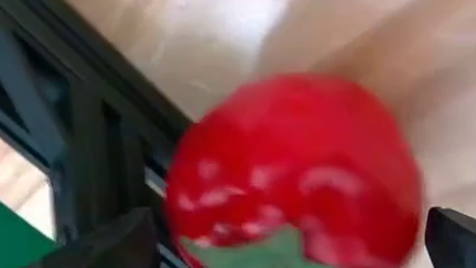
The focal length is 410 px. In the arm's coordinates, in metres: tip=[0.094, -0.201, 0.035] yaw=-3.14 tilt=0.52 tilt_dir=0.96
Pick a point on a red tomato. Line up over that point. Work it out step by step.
Red tomato: pixel (290, 192)
Going straight down, the gripper lands at: (293, 224)
Gap right in the picture ~ 0.000 m
Gap up in the picture ~ 0.022 m
Picture right, in the arm's axes = (cos(yaw), sin(yaw)) = (cos(-3.14), sin(-3.14)) = (-1.000, -0.002)
Picture up, in the arm's axes = (-sin(yaw), cos(yaw)) = (0.002, -1.000)
Move = gap right * picture right + gap up * picture up = 0.000 * (-1.000, -0.002) + 0.022 * (0.002, -1.000) = (0.000, -0.022) m
Goal = tip + move = (0.094, -0.201) + (0.000, -0.022) = (0.094, -0.223) m
Length of the move = sqrt(0.000**2 + (-0.022)**2) = 0.022 m
Lined up before moving (within 0.02 m)? 0.022 >= 0.02, so no
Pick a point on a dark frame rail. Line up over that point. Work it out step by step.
Dark frame rail: pixel (50, 111)
Going straight down, the gripper lands at: (293, 224)
Gap right in the picture ~ -0.084 m
Gap up in the picture ~ 0.008 m
Picture right, in the arm's axes = (cos(yaw), sin(yaw)) = (cos(-3.14), sin(-3.14)) = (-1.000, -0.002)
Picture up, in the arm's axes = (-sin(yaw), cos(yaw)) = (0.002, -1.000)
Move = gap right * picture right + gap up * picture up = -0.084 * (-1.000, -0.002) + 0.008 * (0.002, -1.000) = (0.084, -0.008) m
Goal = tip + move = (0.094, -0.201) + (0.084, -0.008) = (0.178, -0.209) m
Length of the move = sqrt(0.084**2 + (-0.008)**2) = 0.084 m
Lined up before moving (within 0.02 m)? 0.084 >= 0.02, so no
